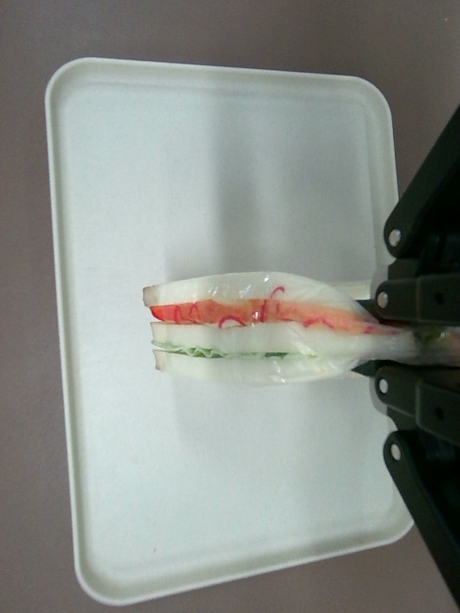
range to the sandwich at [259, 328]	0.147 m
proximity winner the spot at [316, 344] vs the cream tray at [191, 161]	The spot at [316, 344]
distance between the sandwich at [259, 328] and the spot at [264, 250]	0.155 m
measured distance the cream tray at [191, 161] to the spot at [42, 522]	0.280 m
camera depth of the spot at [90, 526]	0.261 m
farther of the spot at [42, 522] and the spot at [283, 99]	The spot at [283, 99]
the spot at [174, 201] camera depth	0.279 m
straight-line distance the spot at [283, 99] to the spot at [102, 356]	0.246 m
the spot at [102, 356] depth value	0.265 m
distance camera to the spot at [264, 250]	0.293 m
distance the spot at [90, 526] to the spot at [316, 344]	0.231 m
